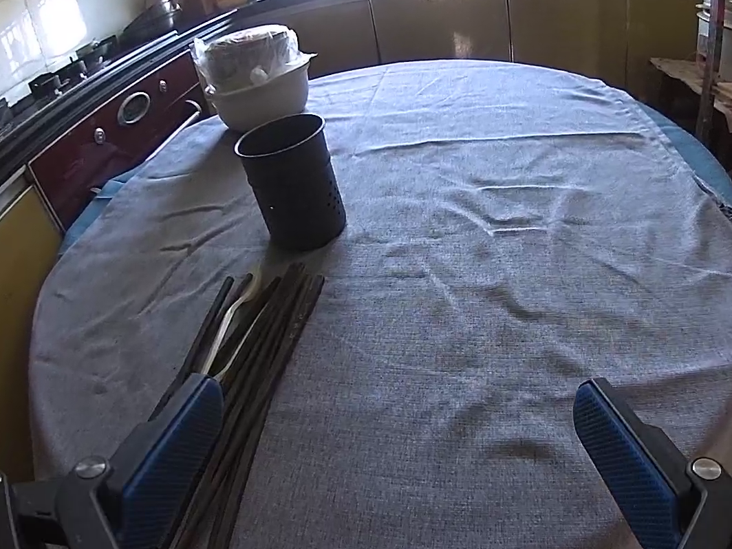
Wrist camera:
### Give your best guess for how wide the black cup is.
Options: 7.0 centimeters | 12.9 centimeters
7.0 centimeters

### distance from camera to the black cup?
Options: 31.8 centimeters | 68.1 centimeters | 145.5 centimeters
31.8 centimeters

